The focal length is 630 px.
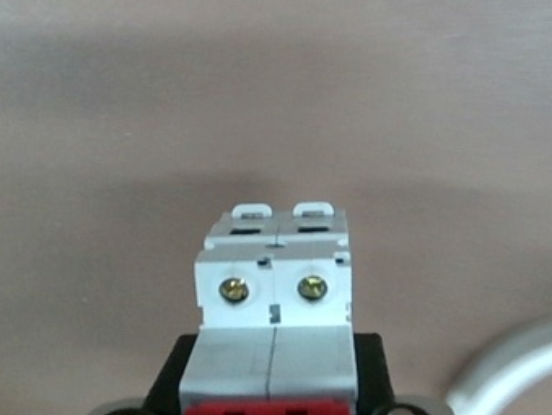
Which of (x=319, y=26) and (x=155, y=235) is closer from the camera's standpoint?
(x=319, y=26)

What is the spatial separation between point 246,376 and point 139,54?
0.467 feet

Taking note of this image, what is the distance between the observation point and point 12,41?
0.778ft

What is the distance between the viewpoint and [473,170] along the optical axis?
0.23m

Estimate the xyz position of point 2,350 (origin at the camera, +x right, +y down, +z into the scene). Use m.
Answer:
(-0.111, 0.058, 0.271)

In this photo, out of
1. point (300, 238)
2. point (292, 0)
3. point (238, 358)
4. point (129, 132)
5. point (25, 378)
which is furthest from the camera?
point (25, 378)

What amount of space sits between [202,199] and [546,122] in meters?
0.13

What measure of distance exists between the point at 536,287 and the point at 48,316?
0.631 feet

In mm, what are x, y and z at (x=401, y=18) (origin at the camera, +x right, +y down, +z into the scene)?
(45, -67, 218)

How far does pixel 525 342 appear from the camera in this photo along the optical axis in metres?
0.24

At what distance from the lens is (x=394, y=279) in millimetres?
243

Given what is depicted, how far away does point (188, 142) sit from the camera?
0.784ft

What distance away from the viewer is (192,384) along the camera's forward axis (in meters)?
0.13

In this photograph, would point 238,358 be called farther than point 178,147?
No

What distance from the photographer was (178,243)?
250 mm

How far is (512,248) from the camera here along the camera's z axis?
23.4 cm

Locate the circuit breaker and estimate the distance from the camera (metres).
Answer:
(271, 345), 0.142 metres

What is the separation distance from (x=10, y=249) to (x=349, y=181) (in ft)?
0.45
